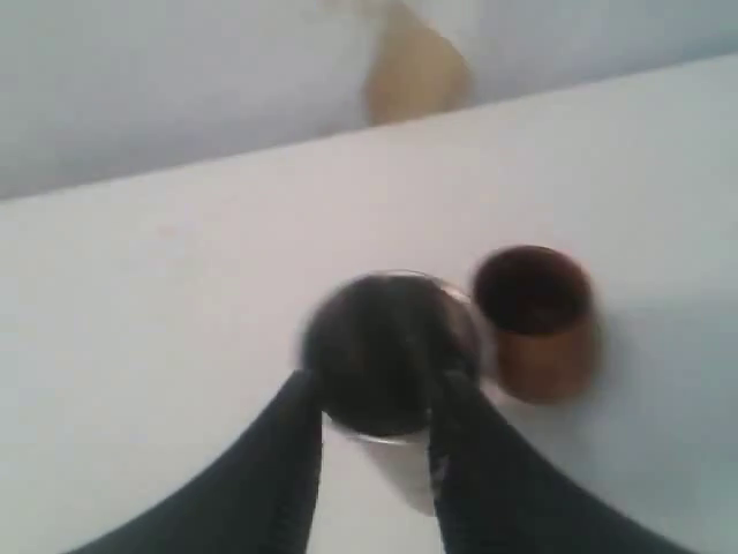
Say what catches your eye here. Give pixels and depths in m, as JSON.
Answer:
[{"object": "wooden cup", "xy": [534, 323], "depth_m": 0.382}, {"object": "tumbler", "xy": [388, 345], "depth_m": 0.310}]

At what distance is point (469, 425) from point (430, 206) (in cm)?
44.8

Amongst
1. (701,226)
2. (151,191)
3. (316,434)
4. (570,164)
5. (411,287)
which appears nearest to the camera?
(316,434)

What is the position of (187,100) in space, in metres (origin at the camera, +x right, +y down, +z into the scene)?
(-0.190, -0.159, 0.604)

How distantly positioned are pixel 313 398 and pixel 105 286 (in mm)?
515

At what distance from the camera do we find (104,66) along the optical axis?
1.882 ft

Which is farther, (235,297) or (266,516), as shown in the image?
(235,297)

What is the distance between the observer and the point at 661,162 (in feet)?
1.651

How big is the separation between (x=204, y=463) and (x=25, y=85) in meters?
0.436

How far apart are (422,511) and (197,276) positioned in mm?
303

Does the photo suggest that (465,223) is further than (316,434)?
Yes

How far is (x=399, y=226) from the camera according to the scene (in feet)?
1.713

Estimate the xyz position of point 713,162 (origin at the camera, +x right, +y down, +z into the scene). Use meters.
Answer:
(0.295, -0.076, 0.489)

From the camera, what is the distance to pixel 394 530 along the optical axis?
339 mm

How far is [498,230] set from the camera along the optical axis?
0.491 m

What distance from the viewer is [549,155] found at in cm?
54.5

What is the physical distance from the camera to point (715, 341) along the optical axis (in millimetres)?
374

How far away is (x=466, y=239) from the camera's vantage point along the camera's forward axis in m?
0.492
